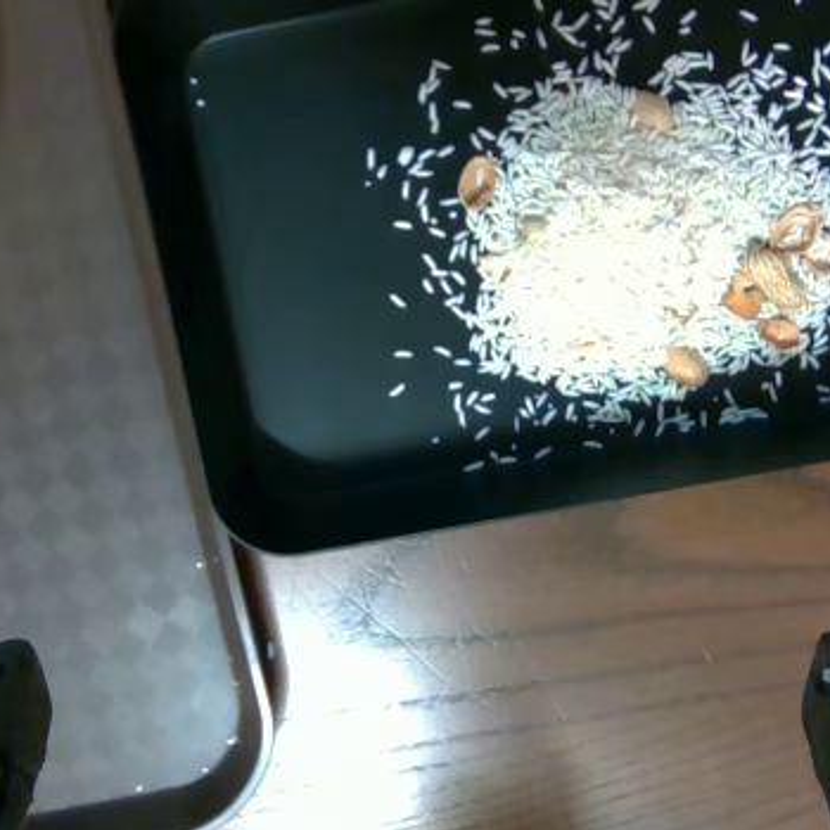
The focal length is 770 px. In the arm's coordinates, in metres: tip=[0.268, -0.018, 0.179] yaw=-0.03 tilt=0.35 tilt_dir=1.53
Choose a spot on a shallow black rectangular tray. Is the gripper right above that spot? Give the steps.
Shallow black rectangular tray: pixel (266, 86)
Where the gripper would land: (410, 477)
Error right in the picture: about -0.050 m
Error up in the picture: about 0.138 m
Picture right, in the arm's axes = (cos(yaw), sin(yaw)) = (cos(-0.03), sin(-0.03)) = (1.000, -0.030)
Picture up, in the arm's axes = (-sin(yaw), cos(yaw)) = (0.030, 1.000)
Move = error right * picture right + error up * picture up = -0.050 * (1.000, -0.030) + 0.138 * (0.030, 1.000) = (-0.046, 0.140) m
Goal = tip + move = (0.268, -0.018) + (-0.046, 0.140) = (0.222, 0.122) m
Length of the move = sqrt((-0.046)^2 + 0.140^2) = 0.147 m
Lined up (within 0.02 m)? 0.147 >= 0.02, so no
